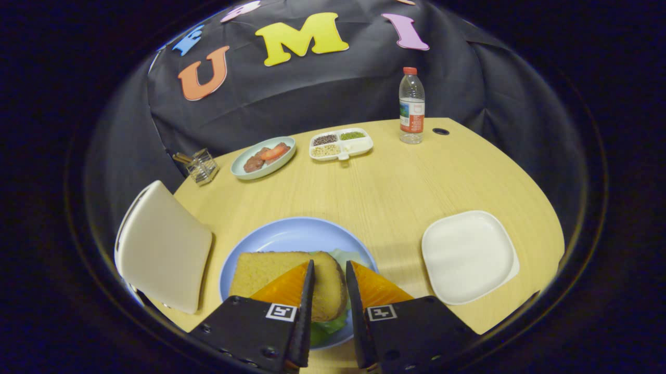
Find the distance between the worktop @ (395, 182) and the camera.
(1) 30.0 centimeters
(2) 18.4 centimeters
1
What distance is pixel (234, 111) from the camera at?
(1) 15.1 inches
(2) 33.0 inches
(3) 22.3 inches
3
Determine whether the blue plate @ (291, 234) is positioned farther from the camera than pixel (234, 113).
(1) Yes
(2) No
2
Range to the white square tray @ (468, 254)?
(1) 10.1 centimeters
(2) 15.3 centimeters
2
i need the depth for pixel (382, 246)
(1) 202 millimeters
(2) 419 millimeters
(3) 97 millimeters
1
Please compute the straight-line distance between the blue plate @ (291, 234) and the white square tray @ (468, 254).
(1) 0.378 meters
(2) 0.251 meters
2
